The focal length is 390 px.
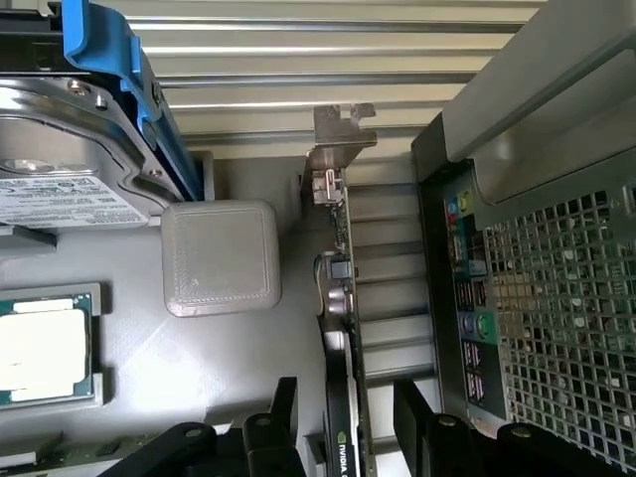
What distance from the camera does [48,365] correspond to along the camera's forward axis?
0.646ft

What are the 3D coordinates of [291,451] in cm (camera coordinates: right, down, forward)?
(-0.5, 4.5, 8.3)

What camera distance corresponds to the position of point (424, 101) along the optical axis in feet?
0.899

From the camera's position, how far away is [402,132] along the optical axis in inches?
10.51

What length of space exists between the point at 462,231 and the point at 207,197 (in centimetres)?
14.3

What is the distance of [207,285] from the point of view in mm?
92

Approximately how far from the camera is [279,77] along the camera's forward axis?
0.263m

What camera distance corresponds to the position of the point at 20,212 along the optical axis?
0.166 m

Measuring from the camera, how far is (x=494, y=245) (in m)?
0.196

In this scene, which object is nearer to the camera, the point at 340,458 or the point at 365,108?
the point at 365,108

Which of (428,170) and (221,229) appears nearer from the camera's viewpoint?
(221,229)

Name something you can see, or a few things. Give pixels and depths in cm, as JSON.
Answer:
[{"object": "grey square block", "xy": [220, 258], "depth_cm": 9.3}, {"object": "blue caddy", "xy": [101, 43], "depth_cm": 8.6}, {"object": "processor chip", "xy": [45, 348], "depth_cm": 19.8}, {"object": "grey tray", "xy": [249, 348], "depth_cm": 22.7}, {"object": "gpu", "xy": [343, 398], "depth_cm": 15.5}]

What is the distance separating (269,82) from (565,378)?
23.4 cm

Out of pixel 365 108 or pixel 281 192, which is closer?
pixel 365 108

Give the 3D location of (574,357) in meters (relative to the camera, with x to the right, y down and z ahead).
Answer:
(0.100, 0.044, 0.149)

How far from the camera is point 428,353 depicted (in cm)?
24.7

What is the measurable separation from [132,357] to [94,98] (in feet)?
0.533

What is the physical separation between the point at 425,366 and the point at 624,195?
156 millimetres
